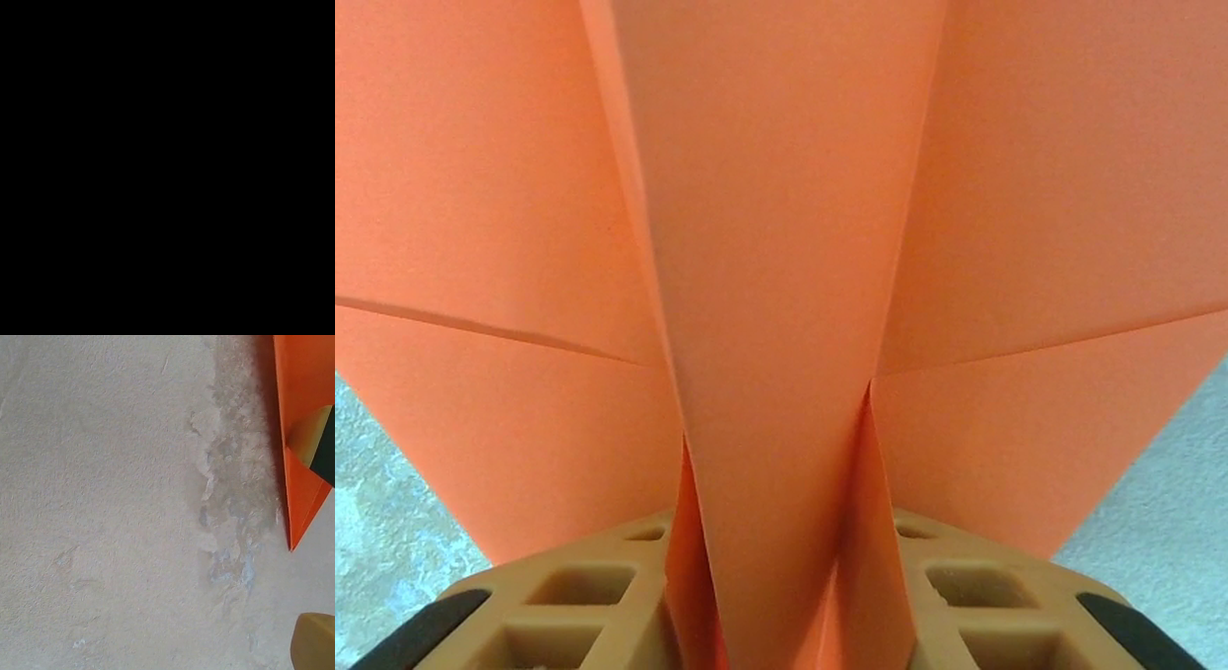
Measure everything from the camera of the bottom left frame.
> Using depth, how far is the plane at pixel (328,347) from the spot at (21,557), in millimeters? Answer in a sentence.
The distance from the plane at pixel (328,347) to the spot at (21,557) is 227 millimeters.
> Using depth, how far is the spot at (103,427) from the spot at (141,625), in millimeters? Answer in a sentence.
The distance from the spot at (103,427) to the spot at (141,625) is 92 millimeters.
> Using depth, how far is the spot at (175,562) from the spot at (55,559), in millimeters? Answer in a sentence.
The distance from the spot at (175,562) to the spot at (55,559) is 66 millimeters.
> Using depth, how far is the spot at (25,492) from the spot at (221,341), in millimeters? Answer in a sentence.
The distance from the spot at (25,492) to the spot at (221,341) is 138 millimeters.
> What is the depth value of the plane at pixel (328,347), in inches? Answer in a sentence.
The plane at pixel (328,347) is at a depth of 10.0 inches.
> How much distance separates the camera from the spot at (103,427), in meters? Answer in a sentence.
The estimated depth of the spot at (103,427) from the camera is 0.158 meters.
